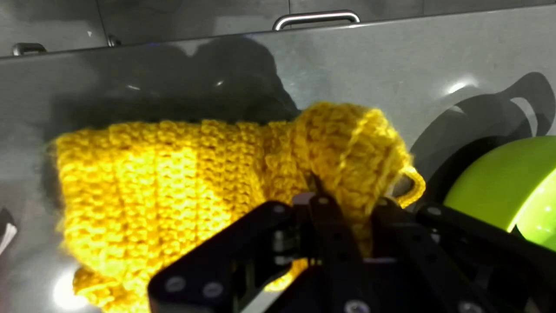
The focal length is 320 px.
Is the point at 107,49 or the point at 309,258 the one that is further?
the point at 107,49

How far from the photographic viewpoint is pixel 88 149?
0.17 m

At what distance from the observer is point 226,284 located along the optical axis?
8.6 centimetres

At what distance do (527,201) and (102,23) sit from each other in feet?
3.48

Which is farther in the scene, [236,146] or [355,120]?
[236,146]

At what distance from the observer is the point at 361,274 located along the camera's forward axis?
80 mm

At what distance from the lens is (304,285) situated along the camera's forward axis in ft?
0.28

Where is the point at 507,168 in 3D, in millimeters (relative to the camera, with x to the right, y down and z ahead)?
(186, 9, 259)

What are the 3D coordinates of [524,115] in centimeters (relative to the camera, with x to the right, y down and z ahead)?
(26.1, -4.4, 33.9)

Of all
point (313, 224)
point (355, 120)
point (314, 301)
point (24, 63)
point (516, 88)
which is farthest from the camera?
point (516, 88)

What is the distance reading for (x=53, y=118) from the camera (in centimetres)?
18.6

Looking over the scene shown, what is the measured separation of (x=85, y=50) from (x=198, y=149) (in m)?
0.09

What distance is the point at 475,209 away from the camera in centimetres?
26.1

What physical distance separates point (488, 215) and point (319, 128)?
181 millimetres

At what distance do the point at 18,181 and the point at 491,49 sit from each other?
15.08 inches

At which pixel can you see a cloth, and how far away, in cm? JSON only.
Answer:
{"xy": [161, 183], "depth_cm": 17.3}

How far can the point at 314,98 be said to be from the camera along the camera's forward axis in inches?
9.58

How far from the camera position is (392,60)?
25.8cm
